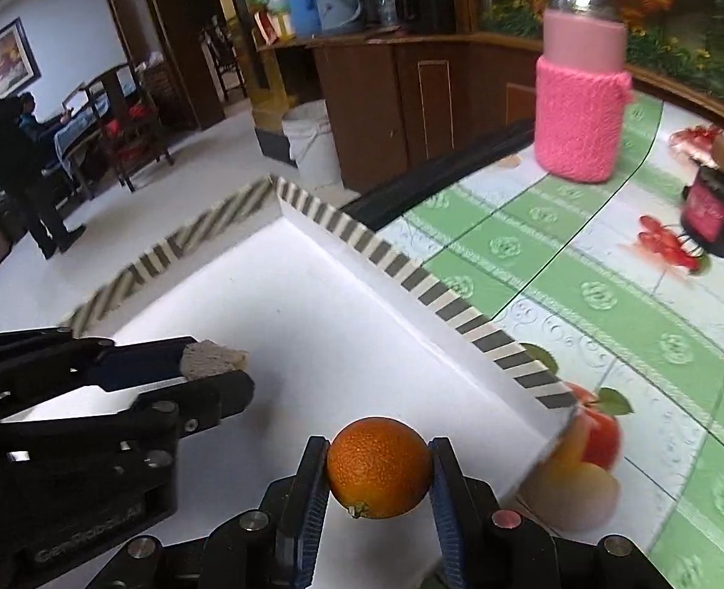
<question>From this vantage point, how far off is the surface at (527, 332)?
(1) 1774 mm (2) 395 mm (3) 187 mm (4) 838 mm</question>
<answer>3</answer>
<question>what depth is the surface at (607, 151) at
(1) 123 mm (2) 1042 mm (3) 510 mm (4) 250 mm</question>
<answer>4</answer>
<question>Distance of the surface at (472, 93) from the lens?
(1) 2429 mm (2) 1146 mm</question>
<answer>2</answer>
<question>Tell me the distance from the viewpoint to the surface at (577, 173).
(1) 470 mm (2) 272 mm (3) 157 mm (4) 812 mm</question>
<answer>2</answer>
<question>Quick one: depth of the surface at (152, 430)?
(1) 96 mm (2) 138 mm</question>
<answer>1</answer>
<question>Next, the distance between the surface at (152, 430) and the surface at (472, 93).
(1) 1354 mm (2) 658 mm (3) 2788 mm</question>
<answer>1</answer>
